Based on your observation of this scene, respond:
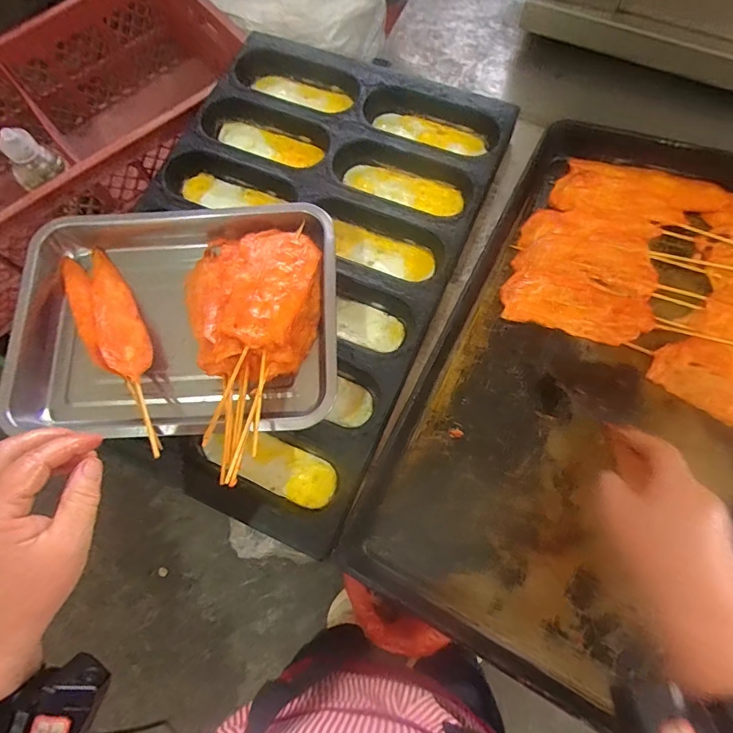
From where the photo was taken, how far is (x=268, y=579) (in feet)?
3.795

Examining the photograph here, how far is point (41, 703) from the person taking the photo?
0.883 feet

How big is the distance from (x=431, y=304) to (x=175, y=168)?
394mm

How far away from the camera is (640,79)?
760 mm

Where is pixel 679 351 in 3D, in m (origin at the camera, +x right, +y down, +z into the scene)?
(0.338, -0.016, 0.490)

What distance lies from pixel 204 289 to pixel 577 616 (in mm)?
509

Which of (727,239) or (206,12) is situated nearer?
(727,239)

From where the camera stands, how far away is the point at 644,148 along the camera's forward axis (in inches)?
22.35

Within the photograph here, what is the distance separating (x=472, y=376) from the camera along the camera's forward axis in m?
0.531

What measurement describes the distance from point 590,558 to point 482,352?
24.0 centimetres

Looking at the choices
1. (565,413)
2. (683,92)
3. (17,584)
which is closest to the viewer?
(17,584)

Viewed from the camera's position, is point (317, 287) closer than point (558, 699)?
No

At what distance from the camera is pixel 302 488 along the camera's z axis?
49.5 centimetres

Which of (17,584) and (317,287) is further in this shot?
(317,287)

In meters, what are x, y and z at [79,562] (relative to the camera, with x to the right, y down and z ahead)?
(-0.178, 0.121, 0.280)

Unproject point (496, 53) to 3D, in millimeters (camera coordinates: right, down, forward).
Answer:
(212, -508, 736)

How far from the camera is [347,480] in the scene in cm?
46.9

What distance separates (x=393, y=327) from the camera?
21.58 inches

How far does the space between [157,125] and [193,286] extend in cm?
33.6

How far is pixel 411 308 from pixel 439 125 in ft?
0.960

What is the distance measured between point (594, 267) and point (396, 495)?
0.355 m

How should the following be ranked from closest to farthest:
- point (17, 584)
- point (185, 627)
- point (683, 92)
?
point (17, 584) → point (683, 92) → point (185, 627)

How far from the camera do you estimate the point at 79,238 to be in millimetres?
545
